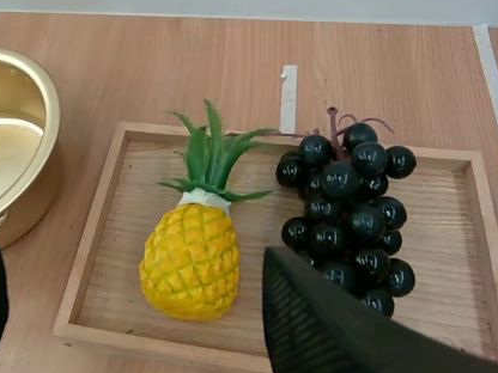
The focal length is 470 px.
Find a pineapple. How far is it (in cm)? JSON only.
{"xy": [189, 267], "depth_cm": 24.7}
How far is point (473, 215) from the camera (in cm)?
29.9
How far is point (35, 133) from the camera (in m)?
0.387
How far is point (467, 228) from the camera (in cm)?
30.0
